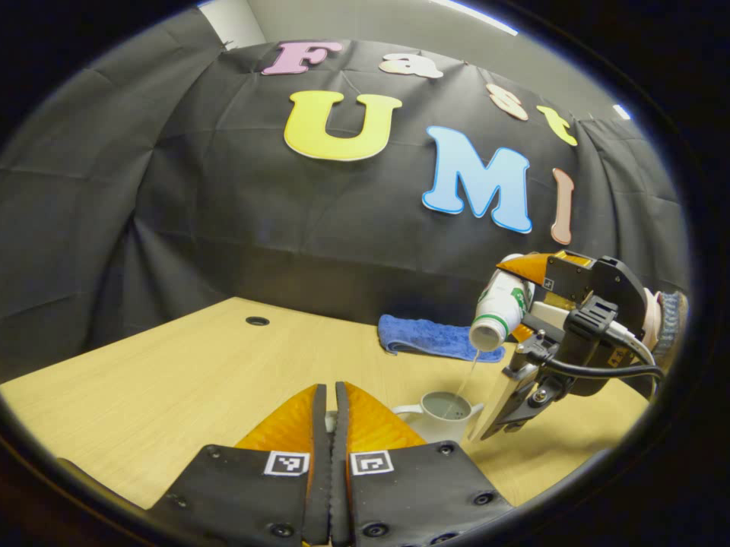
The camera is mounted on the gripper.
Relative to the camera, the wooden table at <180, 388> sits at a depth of 20 centimeters.
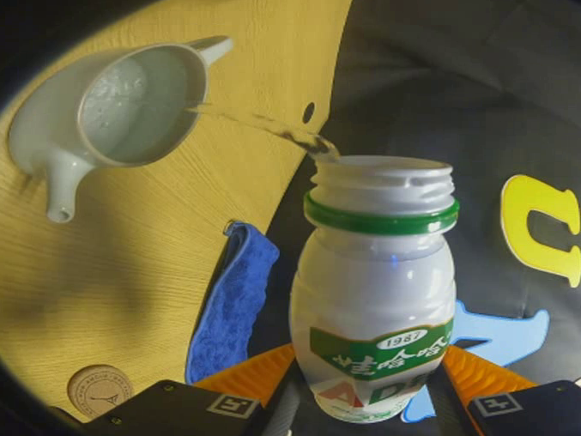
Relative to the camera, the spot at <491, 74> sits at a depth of 39 centimeters.
